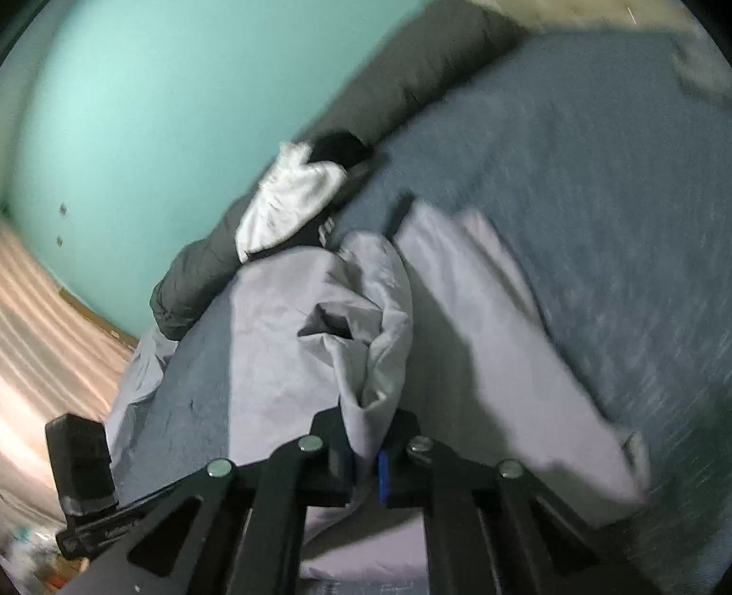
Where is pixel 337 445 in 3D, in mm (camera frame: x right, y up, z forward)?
(-9, -47, 85)

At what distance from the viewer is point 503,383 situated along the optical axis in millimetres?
131

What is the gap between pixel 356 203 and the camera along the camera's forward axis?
1.808ft

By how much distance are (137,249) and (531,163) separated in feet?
5.429

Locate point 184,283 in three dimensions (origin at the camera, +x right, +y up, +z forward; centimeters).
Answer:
(-70.0, 6.2, 97.7)

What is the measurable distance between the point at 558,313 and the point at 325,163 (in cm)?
53.6

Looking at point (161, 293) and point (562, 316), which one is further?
point (161, 293)

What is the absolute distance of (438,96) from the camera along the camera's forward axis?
2.116ft

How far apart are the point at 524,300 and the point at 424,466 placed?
0.432ft

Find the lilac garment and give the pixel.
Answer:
(279,328)

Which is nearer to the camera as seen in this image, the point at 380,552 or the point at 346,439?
the point at 346,439

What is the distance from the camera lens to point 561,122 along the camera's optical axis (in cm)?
24.5

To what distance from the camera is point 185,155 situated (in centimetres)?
94.3

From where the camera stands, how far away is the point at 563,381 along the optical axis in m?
0.113

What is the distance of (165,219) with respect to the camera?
1.107 meters

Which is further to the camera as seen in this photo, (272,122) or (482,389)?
(272,122)

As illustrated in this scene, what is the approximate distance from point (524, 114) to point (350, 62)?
0.777 metres

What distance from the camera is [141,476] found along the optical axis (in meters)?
0.530
